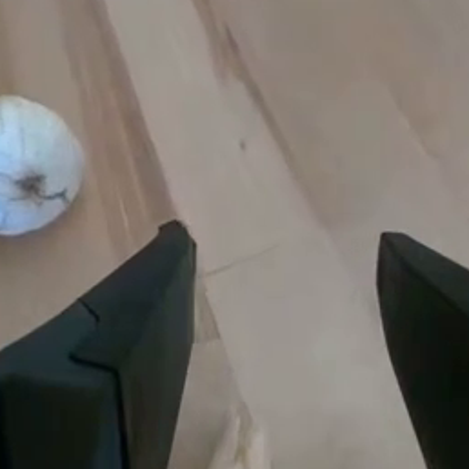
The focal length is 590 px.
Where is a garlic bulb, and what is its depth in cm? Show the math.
Pixel: (9, 166)
Endpoints: (10, 97), (10, 235)
Size in pixels = 235 - 97 = 138 px
Physical size ≈ 4.5 cm
Depth = focal length · physical size / size in pixels = 590 · 4.5 / 138 = 19.2 cm
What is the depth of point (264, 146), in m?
0.225
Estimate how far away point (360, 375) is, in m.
0.179
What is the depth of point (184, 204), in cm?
21.4
